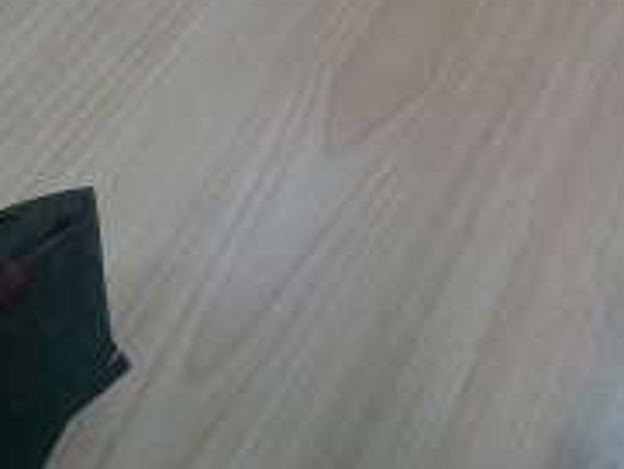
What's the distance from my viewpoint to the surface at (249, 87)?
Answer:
Looking through the camera, the surface at (249, 87) is about 18.6 centimetres away.
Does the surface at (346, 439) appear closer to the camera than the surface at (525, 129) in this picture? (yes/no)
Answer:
yes
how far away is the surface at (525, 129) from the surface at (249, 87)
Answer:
A string stretched from the surface at (249, 87) to the surface at (525, 129) would measure 6.8 centimetres.
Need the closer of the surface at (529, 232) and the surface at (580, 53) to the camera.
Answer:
In the comparison between the surface at (529, 232) and the surface at (580, 53), the closer to the camera is the surface at (529, 232).
